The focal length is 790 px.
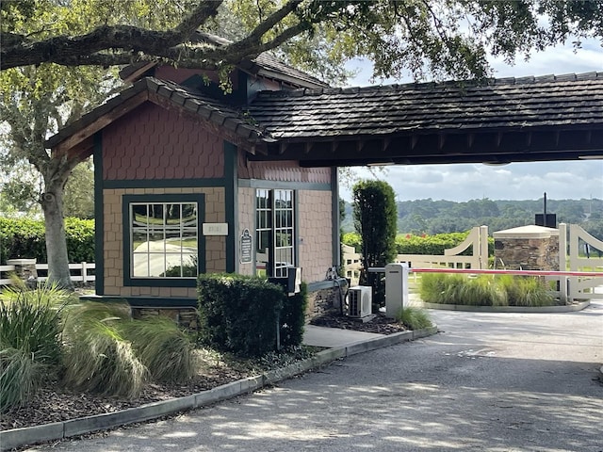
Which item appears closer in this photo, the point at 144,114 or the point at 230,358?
the point at 230,358

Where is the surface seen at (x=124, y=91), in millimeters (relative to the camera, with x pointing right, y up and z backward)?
(-2986, 2270, -13344)

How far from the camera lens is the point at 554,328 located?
15836mm

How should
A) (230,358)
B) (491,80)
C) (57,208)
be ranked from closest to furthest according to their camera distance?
(230,358)
(491,80)
(57,208)

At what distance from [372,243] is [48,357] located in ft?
31.7

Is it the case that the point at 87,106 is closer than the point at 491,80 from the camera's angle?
No

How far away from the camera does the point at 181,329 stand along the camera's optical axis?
36.9 feet

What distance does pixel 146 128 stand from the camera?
13781mm

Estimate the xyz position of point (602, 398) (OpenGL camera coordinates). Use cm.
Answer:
(358, -206, -940)

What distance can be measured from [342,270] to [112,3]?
7296 mm

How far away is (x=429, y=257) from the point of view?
22.3 meters

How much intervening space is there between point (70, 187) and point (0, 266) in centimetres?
823

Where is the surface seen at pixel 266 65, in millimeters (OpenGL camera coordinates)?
(-676, 3072, -15094)

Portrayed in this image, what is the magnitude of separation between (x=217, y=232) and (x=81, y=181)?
57.6 feet

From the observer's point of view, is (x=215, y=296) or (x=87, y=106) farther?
(x=87, y=106)

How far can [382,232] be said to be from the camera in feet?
56.4

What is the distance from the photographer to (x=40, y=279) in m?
20.9

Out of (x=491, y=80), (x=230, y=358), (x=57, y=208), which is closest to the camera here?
(x=230, y=358)

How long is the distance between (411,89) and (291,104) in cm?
221

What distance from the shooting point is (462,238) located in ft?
100

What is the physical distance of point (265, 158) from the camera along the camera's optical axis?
13.6 metres

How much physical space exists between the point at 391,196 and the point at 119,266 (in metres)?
6.42

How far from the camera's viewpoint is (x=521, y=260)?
20.4 metres
